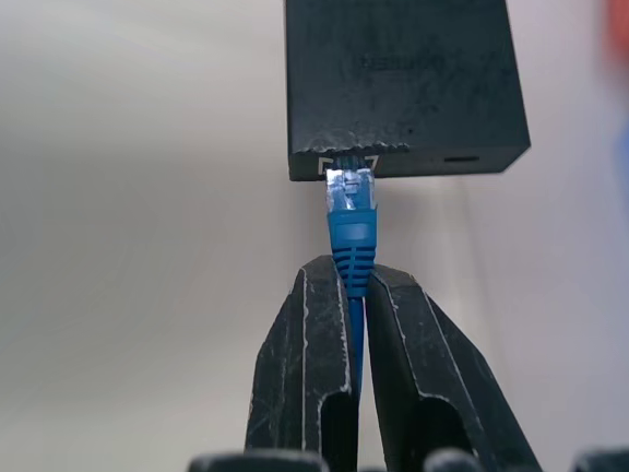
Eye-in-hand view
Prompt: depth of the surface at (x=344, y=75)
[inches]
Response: 3.9 in

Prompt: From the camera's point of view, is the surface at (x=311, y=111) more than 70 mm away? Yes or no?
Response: yes

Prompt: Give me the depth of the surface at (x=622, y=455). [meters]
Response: 0.050 m

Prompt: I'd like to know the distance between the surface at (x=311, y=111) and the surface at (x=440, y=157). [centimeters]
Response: 3.2 cm

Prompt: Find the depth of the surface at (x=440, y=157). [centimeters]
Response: 10.2 cm

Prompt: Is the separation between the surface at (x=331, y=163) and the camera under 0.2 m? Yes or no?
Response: yes

